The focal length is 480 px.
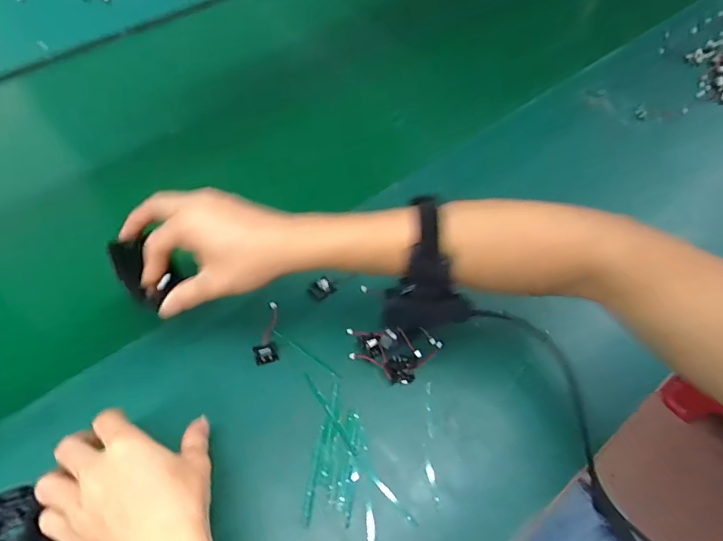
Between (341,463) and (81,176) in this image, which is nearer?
(341,463)

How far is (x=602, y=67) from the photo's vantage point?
2.562ft

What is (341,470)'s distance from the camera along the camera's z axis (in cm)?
40.5

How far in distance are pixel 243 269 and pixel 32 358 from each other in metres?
0.643

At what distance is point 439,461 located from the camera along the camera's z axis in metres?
0.405

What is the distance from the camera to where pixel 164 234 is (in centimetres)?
37.0

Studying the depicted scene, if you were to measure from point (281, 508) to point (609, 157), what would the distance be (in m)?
0.555

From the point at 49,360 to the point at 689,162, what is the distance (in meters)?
0.919

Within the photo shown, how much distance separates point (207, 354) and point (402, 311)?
7.67 inches

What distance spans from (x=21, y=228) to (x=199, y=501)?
0.681 m

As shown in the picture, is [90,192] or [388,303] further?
[90,192]

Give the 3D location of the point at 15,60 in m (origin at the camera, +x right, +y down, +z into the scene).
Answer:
(-0.534, -0.324, 0.740)

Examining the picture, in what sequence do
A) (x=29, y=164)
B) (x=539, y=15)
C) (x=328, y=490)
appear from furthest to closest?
(x=539, y=15)
(x=29, y=164)
(x=328, y=490)

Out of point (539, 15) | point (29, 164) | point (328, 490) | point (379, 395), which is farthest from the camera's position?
point (539, 15)

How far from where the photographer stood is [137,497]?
11.62 inches

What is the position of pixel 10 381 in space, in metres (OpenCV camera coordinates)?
(-0.559, 0.177, 0.763)

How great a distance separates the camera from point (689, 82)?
29.62 inches

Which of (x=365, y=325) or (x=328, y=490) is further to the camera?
(x=365, y=325)

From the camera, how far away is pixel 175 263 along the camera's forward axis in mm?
408

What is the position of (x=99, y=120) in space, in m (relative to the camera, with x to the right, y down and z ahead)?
(-0.420, -0.240, 0.768)

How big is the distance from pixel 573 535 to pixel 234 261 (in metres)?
0.459

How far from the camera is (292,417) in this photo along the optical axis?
433mm

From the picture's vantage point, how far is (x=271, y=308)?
0.487 meters
